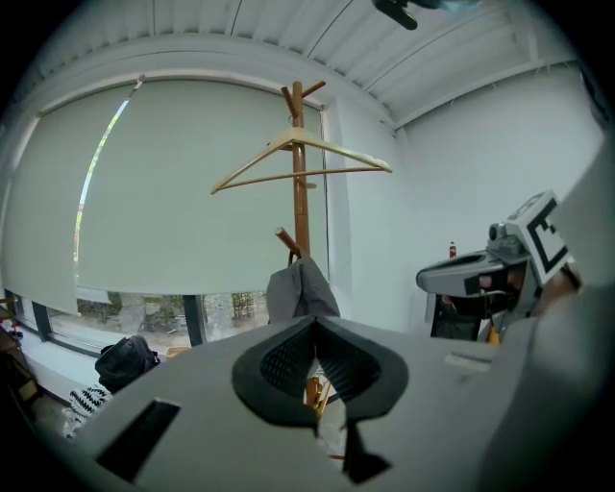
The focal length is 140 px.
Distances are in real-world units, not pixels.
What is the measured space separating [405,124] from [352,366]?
2.414 metres

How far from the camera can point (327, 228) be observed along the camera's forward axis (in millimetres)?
1088

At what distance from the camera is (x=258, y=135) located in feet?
2.851

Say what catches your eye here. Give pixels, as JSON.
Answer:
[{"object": "pale window blind", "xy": [144, 193]}]

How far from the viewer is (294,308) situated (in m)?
0.230

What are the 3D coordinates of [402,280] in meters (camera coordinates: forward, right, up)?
(1.197, 0.853, -0.323)

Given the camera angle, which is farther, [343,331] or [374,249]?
[374,249]

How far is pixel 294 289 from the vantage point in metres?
0.249

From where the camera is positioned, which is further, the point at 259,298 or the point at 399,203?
the point at 399,203

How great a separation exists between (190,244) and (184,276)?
178 millimetres

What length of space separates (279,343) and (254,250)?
2.699ft

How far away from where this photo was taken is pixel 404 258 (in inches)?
48.29

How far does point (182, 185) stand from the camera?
647 mm

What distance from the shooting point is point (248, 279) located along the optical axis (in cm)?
79.9

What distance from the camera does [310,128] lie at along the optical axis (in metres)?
1.094

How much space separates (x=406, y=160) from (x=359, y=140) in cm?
82.2

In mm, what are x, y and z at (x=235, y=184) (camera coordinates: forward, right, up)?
(324, -185, 154)
